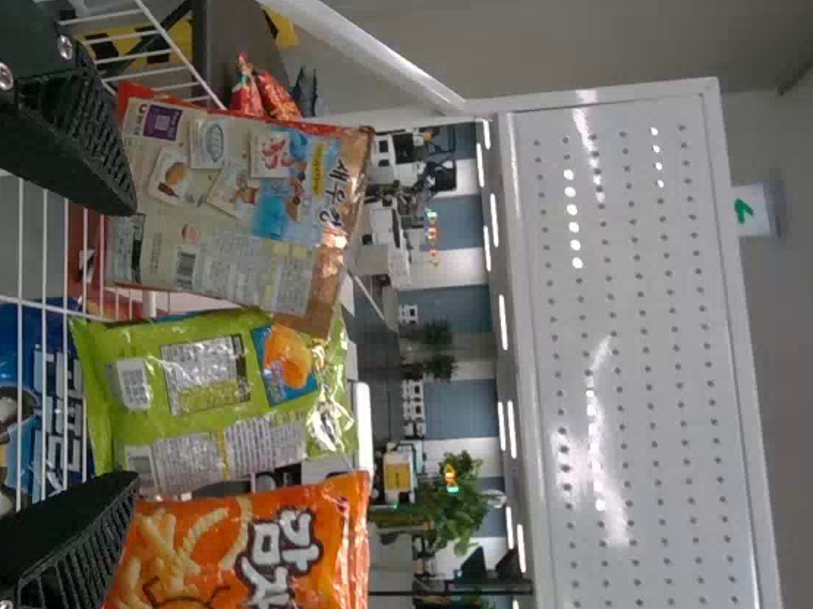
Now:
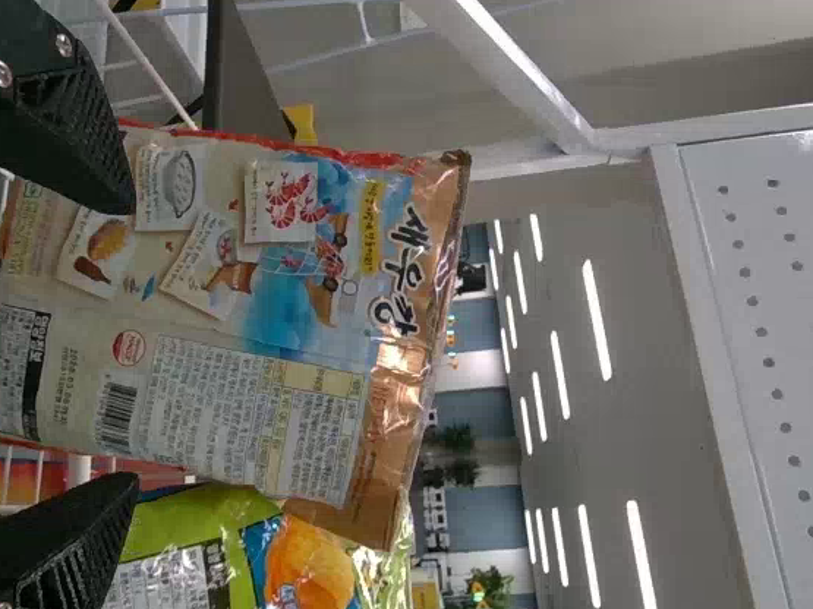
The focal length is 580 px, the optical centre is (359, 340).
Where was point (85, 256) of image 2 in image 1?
[164, 182]
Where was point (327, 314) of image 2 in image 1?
[295, 216]
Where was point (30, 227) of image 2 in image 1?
[130, 165]
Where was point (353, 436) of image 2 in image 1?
[308, 280]
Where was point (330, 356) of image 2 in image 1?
[296, 238]
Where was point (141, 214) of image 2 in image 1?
[193, 159]
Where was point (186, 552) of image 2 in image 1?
[223, 339]
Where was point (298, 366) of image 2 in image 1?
[280, 243]
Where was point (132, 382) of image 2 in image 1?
[193, 251]
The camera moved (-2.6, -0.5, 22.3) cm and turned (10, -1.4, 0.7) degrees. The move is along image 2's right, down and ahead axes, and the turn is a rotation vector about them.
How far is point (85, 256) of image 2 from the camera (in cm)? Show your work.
Same point in image 1: (164, 182)
Lens distortion: small
With the camera's turn undone = (164, 182) rotated by (-10, 1.4, -0.7) degrees = (184, 290)
Shift in x = 184 − 85 = 99 px
Pixels from centre = 184 − 359 = -175 px
Depth = (focal length × move right − pixels from centre × move ahead) ÷ shift = (580 × (-2.6) − (-175) × 22.3) ÷ 99 = (-1508 − (-3902.5)) ÷ 99 = 2394.5 ÷ 99 = 24.2 cm
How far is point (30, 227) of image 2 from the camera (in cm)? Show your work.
Same point in image 1: (130, 165)
Lens distortion: small
With the camera's turn undone = (130, 165) rotated by (-10, 1.4, -0.7) degrees = (153, 275)
Shift in x = 153 − 30 = 123 px
Pixels from centre = 153 − 359 = -206 px
Depth = (focal length × move right − pixels from centre × move ahead) ÷ shift = (580 × (-2.6) − (-206) × 22.3) ÷ 123 = (-1508 − (-4593.8)) ÷ 123 = 3085.8 ÷ 123 = 25.1 cm
